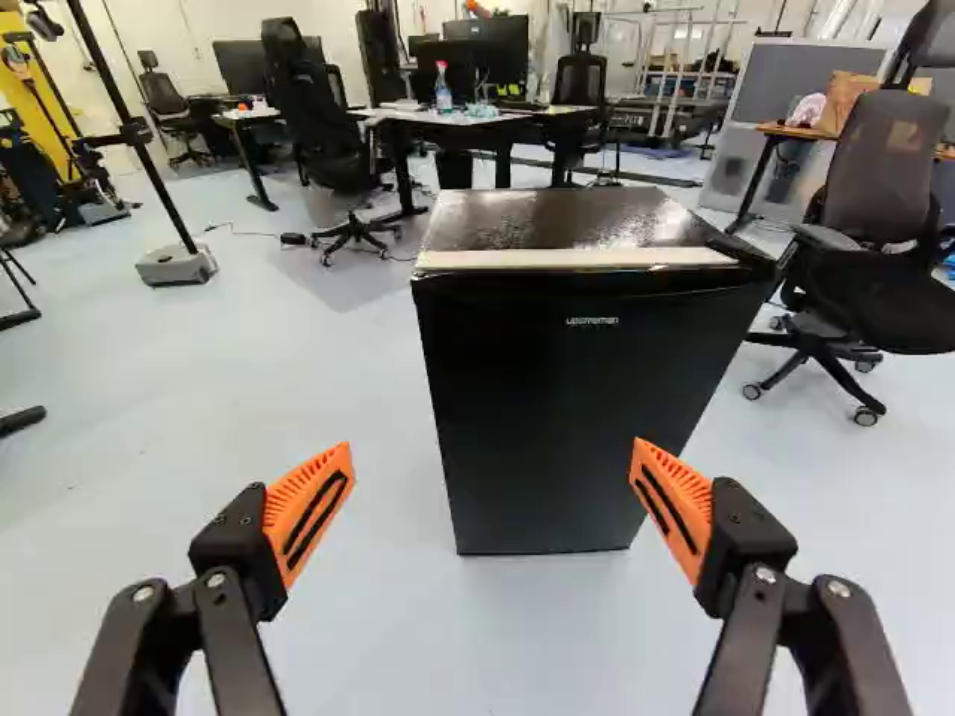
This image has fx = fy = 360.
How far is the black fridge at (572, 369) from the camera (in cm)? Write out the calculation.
Actual size ≈ 46.0 cm
Edge pixels: (427, 374), (728, 364)
Size in the image = √((728 - 427)² + (374 - 364)²) = 301 px
Depth = focal length · actual size / size in the image = 360 · 46.0 / 301 = 55.0 cm
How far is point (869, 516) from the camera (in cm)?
104.0
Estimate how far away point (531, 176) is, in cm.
426.0
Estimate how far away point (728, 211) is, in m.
3.16
